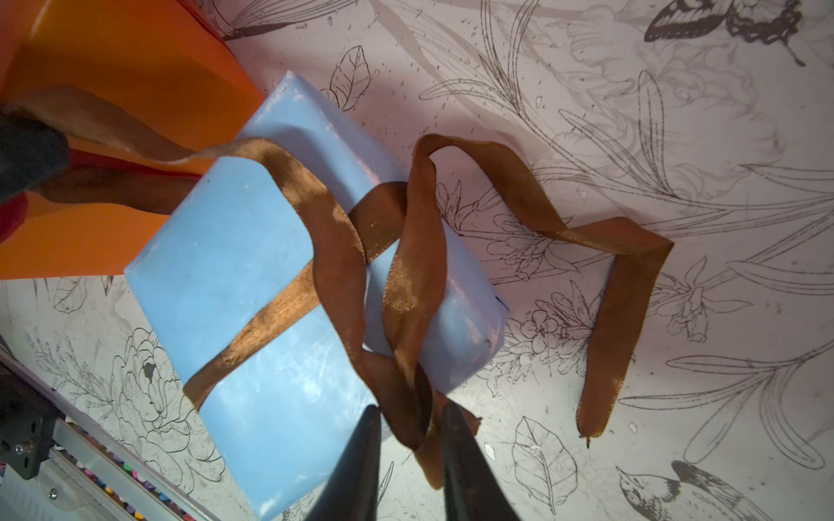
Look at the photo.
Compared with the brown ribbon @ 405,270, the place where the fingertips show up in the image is lower.
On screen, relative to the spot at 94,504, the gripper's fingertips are higher.
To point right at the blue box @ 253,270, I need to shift 0.067 m to the left and 0.028 m up.
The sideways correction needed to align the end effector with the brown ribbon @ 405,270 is 0.002 m to the left.
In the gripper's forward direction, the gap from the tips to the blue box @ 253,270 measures 0.044 m.
